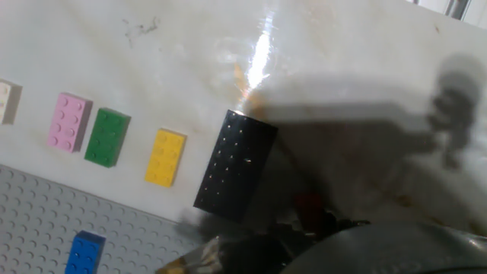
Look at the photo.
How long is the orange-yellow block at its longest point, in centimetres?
3.7 cm
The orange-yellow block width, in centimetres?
1.9 cm
